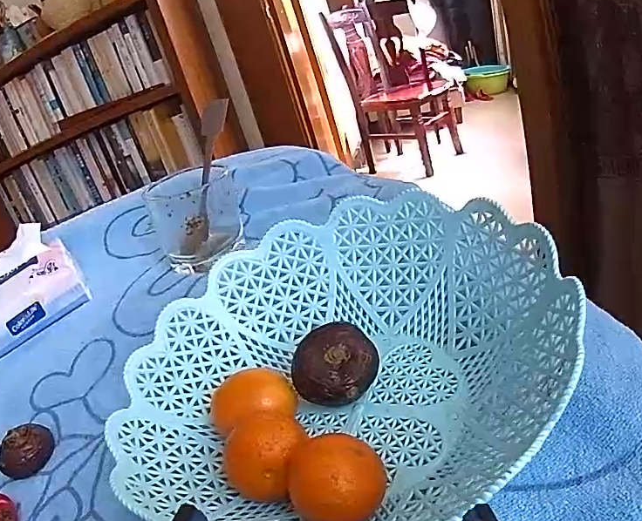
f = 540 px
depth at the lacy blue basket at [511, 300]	0.24m
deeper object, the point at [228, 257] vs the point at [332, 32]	The point at [332, 32]
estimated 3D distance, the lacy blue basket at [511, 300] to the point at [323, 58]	2.50m
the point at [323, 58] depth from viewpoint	2.51m
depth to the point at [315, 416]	0.25m
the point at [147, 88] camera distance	1.29m
